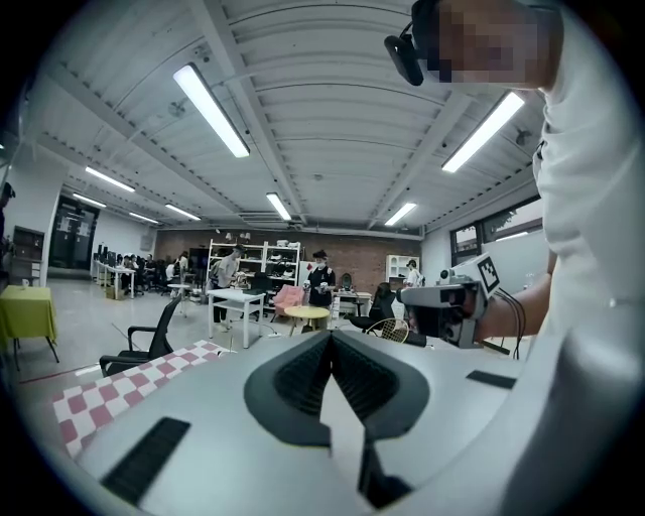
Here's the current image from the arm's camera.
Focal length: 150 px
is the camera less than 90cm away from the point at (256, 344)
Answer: no
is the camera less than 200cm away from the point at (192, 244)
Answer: no
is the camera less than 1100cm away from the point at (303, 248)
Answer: yes
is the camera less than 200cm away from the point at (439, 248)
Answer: no
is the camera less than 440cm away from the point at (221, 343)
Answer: yes
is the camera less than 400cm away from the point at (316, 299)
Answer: yes
